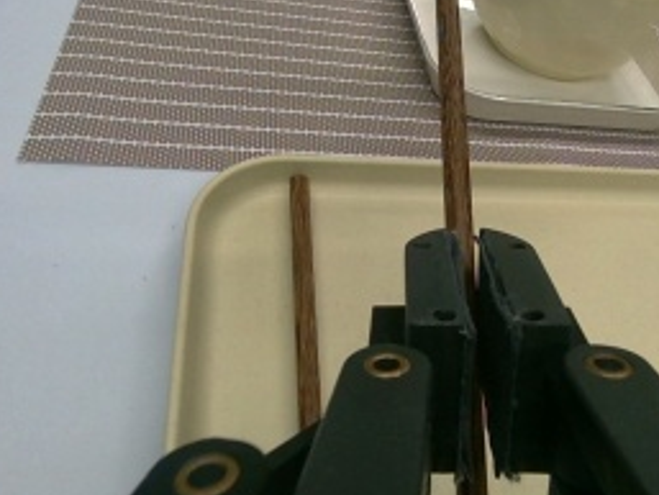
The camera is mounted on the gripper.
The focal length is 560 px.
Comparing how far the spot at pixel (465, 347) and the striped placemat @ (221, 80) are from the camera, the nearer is the spot at pixel (465, 347).
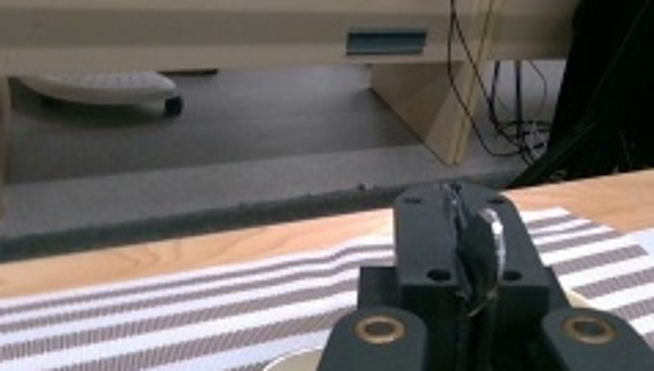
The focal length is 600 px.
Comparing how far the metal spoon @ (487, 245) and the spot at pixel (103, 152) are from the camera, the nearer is the metal spoon @ (487, 245).
